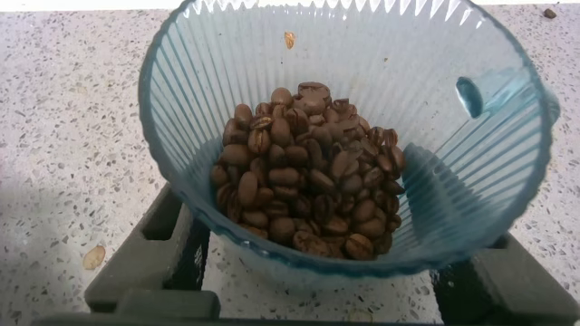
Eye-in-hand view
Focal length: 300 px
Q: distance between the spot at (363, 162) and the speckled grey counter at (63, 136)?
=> About 18.1 cm.
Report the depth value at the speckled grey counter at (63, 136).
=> About 17.9 cm.
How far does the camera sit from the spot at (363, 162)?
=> About 11.1 cm.
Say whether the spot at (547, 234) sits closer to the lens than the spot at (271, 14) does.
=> No.
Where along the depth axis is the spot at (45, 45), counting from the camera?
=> About 21.9 cm.
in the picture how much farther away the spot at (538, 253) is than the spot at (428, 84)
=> About 3.2 cm.
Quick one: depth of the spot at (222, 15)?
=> About 10.7 cm.
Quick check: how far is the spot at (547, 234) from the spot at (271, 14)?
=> About 18.2 cm.
